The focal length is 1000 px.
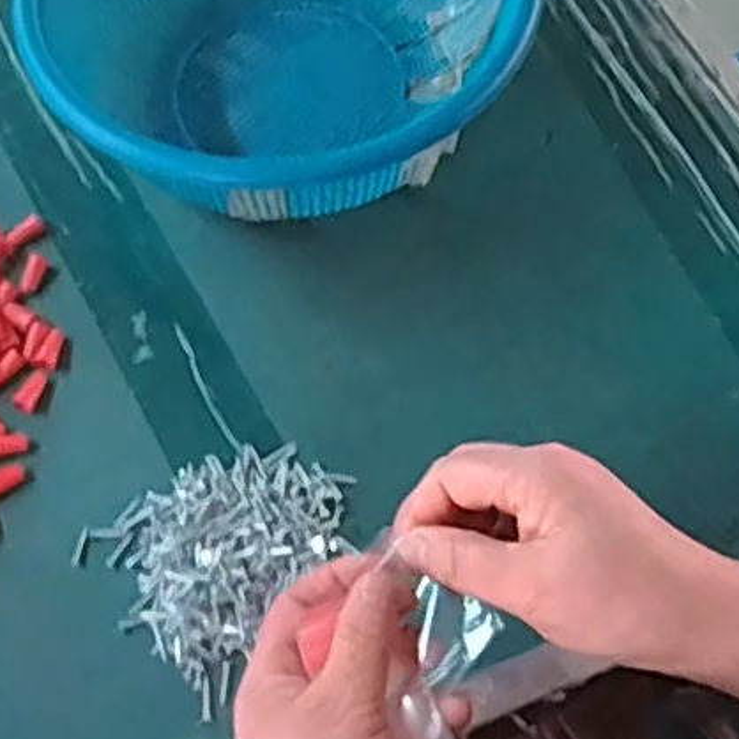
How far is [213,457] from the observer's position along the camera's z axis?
52.6cm

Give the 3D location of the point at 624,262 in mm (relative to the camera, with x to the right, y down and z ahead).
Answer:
(145, -62, 580)

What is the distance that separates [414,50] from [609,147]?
140 millimetres

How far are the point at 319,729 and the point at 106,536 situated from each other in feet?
0.67

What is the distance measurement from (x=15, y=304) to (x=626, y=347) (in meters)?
0.35

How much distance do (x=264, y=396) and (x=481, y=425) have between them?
0.390 ft

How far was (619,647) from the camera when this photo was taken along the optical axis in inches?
13.96

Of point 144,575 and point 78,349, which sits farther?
point 78,349

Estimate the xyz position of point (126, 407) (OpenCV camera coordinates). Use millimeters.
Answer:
(-135, 21, 549)

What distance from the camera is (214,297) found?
1.879 ft

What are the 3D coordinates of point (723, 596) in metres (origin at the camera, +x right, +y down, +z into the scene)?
(0.119, 0.076, 0.353)

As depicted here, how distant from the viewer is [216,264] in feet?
1.91

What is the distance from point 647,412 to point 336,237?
0.20m

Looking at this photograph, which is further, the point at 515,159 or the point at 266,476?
the point at 515,159

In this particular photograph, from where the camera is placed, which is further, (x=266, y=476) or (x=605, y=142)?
(x=605, y=142)

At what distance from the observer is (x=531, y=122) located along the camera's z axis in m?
0.62

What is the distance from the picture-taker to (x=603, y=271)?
0.58 m

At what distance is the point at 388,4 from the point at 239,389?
28.8 centimetres

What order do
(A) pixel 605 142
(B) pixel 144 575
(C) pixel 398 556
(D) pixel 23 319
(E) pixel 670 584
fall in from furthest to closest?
(A) pixel 605 142
(D) pixel 23 319
(B) pixel 144 575
(C) pixel 398 556
(E) pixel 670 584

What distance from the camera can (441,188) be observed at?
600 mm

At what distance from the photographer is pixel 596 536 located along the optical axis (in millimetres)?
364

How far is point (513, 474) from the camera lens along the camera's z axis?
1.256ft

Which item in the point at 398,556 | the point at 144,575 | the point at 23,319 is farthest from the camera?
the point at 23,319
